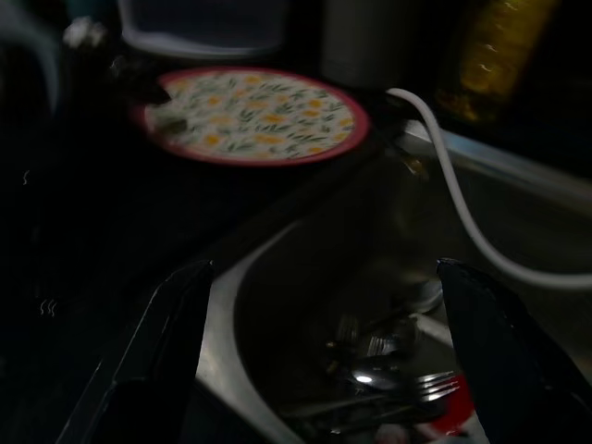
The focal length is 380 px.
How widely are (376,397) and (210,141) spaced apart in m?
0.27

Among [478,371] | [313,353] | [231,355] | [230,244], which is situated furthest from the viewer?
[313,353]

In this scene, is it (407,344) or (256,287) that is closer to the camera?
(256,287)

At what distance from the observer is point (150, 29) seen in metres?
0.47

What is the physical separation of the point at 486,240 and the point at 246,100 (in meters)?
0.31

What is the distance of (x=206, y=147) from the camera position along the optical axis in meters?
0.29

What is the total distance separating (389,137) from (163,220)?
0.26m

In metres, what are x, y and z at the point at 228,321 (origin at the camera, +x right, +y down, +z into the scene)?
(-0.036, 0.059, 0.205)

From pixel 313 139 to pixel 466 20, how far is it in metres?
0.26

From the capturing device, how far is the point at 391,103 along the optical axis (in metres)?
0.45

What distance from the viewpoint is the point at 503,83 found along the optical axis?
0.42 m

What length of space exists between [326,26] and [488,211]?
11.17 inches

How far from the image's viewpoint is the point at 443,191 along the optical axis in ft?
1.41

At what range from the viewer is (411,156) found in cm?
41.6

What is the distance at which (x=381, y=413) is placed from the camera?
1.060ft

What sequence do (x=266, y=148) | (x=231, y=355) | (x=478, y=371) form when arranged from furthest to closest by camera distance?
(x=266, y=148), (x=231, y=355), (x=478, y=371)

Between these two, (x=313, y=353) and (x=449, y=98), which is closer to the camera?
(x=313, y=353)

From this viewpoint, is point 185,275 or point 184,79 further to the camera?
point 184,79

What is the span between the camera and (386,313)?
0.42 meters

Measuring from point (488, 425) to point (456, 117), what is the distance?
432 millimetres

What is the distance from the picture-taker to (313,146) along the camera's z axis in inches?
12.31

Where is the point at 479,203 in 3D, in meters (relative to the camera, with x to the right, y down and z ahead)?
(0.212, -0.011, 0.426)

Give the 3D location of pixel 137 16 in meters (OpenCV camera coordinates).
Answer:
(-0.192, -0.241, 0.458)
